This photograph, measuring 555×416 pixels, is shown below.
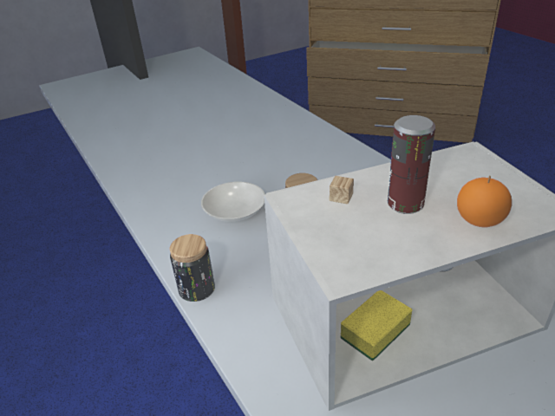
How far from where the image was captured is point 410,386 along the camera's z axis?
0.750 m

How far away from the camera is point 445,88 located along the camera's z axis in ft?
7.756

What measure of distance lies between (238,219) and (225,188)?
5.21 inches

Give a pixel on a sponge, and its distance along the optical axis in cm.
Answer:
(375,324), 78.8 cm

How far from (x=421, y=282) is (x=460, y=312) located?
0.090m

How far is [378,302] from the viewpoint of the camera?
0.824 m

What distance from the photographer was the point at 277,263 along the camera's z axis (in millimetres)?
802

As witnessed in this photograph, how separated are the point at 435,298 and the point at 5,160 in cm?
250.3

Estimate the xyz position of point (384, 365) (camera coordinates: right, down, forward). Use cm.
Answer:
(16.6, 24.4, 77.1)

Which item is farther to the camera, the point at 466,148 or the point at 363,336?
the point at 466,148

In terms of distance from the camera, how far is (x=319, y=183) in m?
0.796

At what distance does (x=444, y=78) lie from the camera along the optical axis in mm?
2324

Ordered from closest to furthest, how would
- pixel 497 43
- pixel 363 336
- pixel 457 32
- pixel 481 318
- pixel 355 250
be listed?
pixel 355 250, pixel 363 336, pixel 481 318, pixel 457 32, pixel 497 43

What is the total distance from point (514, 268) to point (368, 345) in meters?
0.296

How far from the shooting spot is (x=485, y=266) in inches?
36.33

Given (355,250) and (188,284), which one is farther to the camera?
(188,284)

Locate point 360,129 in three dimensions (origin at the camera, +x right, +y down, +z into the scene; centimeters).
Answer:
(43.8, -41.5, 263.2)

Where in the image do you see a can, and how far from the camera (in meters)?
[410,163], 0.664 meters

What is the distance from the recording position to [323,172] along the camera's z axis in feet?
4.106
